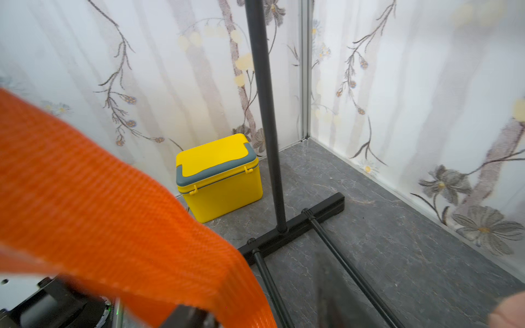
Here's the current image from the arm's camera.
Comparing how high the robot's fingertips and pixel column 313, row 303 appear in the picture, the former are higher.
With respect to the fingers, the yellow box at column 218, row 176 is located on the left.
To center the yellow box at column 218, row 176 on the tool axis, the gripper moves 12.5 cm left and 16.1 cm down.
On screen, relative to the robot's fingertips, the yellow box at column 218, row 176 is higher.
